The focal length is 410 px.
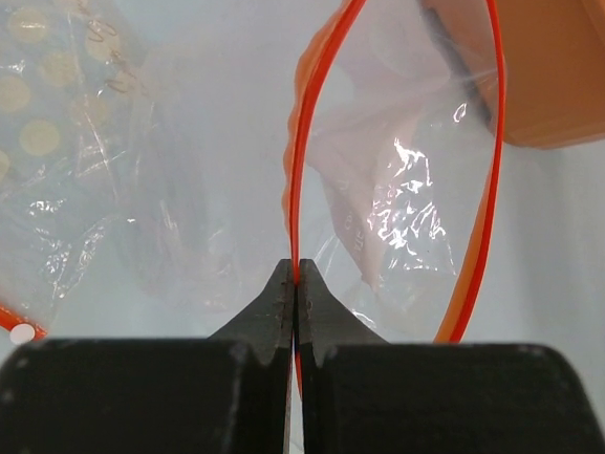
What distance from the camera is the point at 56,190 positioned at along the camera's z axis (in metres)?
0.316

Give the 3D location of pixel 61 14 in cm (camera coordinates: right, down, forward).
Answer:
(-19.4, -17.1, 32.0)

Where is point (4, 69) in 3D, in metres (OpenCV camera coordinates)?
(-0.230, -0.121, 0.309)

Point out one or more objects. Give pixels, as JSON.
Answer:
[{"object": "zipper", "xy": [296, 165]}]

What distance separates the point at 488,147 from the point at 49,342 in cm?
45.4

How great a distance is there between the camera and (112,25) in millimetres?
330

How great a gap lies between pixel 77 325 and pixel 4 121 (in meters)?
0.167

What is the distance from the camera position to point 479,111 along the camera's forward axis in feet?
1.379

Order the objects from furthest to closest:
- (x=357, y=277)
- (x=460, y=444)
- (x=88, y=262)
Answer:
(x=357, y=277) → (x=88, y=262) → (x=460, y=444)

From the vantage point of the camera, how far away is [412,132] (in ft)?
1.328

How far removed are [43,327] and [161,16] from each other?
0.270 metres

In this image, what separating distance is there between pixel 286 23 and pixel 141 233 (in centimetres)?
22.7

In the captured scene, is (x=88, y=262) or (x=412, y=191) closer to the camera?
(x=88, y=262)

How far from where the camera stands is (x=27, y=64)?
313mm

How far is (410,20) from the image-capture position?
403mm

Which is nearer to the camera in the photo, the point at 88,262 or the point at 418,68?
the point at 88,262

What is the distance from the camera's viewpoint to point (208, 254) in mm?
345

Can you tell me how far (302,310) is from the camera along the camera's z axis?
99 mm
